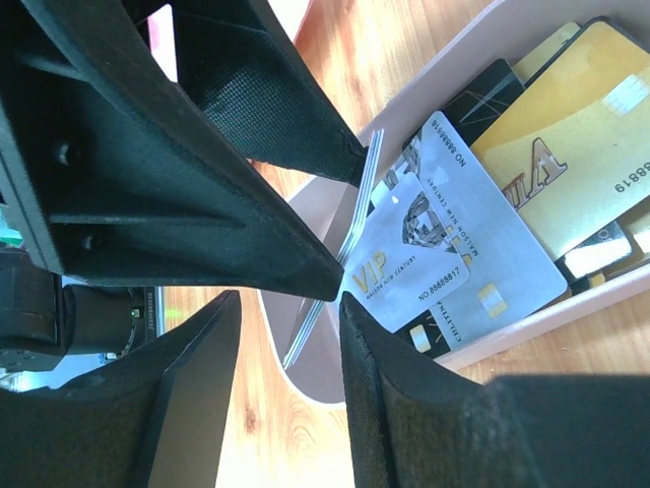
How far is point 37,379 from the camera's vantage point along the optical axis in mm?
361

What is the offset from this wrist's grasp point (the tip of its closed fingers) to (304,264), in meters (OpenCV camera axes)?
(0.007, -0.013, -0.028)

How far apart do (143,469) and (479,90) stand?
16.7cm

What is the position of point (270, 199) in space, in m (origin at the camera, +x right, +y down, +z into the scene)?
(-0.014, -0.011, 0.110)

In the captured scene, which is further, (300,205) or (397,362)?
(300,205)

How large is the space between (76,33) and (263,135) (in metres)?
0.07

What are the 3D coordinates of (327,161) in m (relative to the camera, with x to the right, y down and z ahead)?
(0.001, -0.029, 0.152)

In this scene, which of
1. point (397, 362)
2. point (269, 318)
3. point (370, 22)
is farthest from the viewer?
point (370, 22)

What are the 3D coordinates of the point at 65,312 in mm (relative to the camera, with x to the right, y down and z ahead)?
(-214, 56, 348)

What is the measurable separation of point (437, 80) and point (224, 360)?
0.13 m

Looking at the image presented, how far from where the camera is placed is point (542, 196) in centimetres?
15.0

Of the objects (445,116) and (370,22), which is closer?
(445,116)

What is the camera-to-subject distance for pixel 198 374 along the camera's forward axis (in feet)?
0.29

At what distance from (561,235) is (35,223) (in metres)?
0.15

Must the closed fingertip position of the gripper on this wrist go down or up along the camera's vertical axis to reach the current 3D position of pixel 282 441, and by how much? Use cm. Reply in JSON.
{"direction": "down", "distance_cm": 10.1}

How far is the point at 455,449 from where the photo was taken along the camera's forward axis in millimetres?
42

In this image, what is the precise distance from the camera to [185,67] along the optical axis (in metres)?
0.13

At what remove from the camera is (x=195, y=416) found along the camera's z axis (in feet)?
0.28

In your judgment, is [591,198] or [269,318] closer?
[591,198]

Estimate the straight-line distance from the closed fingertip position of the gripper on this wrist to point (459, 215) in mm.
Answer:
75

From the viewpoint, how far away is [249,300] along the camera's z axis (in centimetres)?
30.1

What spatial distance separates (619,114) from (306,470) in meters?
0.22

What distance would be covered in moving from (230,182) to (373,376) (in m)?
0.06

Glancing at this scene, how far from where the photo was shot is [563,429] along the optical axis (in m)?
0.03

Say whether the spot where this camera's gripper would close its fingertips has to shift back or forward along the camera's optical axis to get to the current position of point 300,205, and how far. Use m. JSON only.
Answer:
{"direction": "forward", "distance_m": 0.073}

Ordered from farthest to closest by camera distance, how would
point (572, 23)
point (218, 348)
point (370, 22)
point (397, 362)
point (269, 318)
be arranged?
point (370, 22)
point (269, 318)
point (572, 23)
point (218, 348)
point (397, 362)

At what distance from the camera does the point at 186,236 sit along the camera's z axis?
0.12 m
